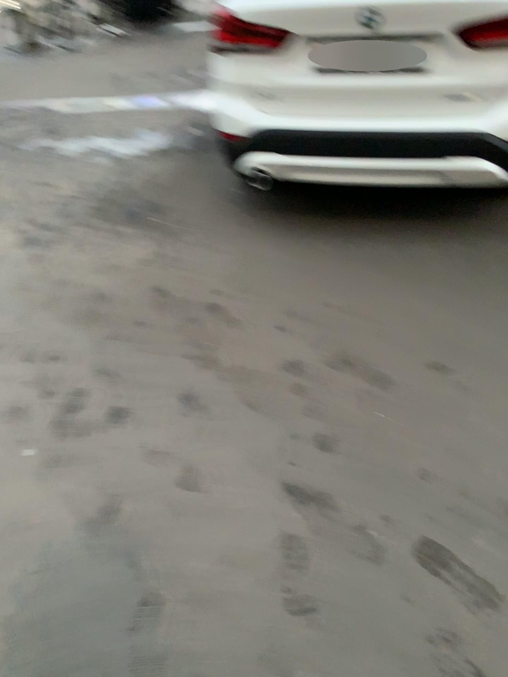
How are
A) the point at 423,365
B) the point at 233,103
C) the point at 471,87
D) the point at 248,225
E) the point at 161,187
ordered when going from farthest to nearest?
1. the point at 161,187
2. the point at 248,225
3. the point at 233,103
4. the point at 471,87
5. the point at 423,365

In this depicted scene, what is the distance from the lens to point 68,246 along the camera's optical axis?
293 centimetres

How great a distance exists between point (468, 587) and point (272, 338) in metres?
1.13

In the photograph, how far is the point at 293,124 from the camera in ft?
8.74

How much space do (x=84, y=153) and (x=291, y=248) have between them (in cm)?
223

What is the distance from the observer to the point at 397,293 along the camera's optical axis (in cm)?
240

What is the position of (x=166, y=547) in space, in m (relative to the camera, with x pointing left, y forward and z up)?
(0.23, 1.47, -0.57)

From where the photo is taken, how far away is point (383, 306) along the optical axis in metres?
2.33

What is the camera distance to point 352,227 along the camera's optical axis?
2.98m

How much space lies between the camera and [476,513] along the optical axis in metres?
1.50

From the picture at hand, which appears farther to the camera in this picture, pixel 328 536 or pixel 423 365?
pixel 423 365

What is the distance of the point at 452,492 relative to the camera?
1.55 m

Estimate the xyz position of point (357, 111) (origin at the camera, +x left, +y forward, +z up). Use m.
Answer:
(-0.48, 2.57, 1.02)

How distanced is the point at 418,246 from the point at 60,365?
69.4 inches

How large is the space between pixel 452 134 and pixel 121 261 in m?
1.66

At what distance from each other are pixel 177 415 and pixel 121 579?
583 millimetres

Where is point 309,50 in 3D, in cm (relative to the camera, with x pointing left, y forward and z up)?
(-26, 253, 128)

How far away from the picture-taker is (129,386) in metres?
2.00

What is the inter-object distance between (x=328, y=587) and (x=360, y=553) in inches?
5.0

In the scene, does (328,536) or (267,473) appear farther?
(267,473)

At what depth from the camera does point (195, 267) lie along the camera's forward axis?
269cm

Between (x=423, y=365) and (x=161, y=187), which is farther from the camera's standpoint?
(x=161, y=187)

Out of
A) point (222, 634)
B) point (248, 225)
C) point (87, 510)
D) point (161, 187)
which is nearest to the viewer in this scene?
point (222, 634)
